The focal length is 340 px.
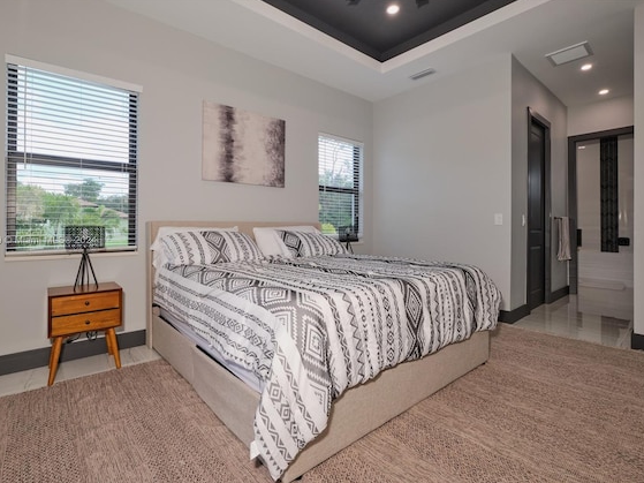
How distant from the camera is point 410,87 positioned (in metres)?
4.29

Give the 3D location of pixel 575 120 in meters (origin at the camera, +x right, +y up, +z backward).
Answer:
(3.75, 1.79, -5.05)

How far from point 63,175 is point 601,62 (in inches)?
209

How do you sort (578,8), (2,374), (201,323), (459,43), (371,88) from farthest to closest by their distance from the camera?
1. (371,88)
2. (459,43)
3. (578,8)
4. (2,374)
5. (201,323)

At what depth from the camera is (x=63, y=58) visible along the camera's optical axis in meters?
2.47

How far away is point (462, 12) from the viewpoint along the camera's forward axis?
322cm

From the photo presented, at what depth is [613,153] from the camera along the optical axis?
523cm

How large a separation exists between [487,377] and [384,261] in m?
1.07

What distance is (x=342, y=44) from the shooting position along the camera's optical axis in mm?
3476

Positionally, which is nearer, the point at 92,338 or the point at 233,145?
the point at 92,338

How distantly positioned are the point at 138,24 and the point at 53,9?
58 centimetres

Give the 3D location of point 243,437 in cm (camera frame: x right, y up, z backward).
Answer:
(-35, -87, -150)

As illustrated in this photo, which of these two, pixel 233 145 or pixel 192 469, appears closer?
pixel 192 469

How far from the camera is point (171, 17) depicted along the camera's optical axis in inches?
112

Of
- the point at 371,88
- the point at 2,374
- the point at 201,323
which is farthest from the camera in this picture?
the point at 371,88

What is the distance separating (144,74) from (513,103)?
3574 millimetres

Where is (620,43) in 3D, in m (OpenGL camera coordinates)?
(2.87, 1.91, -3.29)

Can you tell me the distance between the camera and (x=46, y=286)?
7.99ft

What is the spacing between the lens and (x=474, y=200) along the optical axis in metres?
3.81

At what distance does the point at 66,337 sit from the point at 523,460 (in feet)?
9.23

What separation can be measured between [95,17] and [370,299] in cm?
299

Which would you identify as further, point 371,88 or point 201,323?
point 371,88

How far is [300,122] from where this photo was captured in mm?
3973
